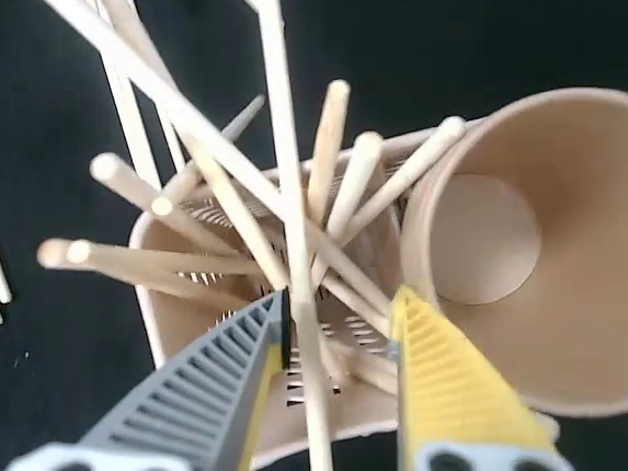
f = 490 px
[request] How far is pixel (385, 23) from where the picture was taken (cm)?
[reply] 36.2
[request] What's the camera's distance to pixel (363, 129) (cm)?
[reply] 35.0
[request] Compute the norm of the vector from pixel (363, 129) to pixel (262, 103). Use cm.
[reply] 7.3
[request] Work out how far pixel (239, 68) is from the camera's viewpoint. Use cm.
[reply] 35.6
